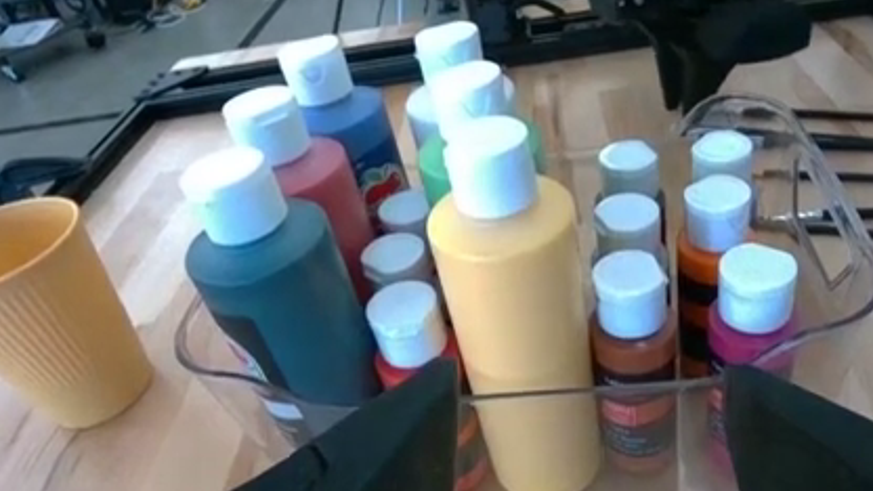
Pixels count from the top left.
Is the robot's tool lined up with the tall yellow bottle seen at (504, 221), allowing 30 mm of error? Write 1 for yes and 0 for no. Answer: 1
